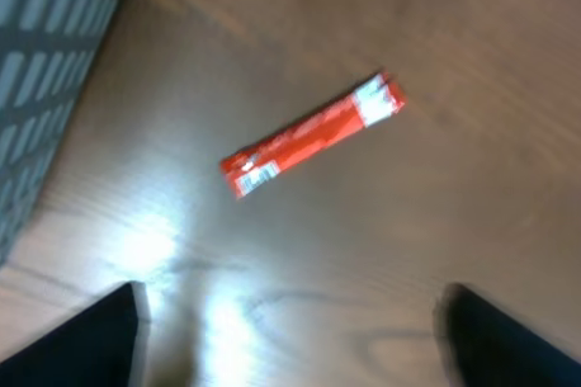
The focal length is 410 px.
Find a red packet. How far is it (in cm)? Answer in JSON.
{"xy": [372, 102], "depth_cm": 33.9}
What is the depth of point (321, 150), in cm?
35.0
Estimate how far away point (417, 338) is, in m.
0.40
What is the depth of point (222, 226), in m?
0.36
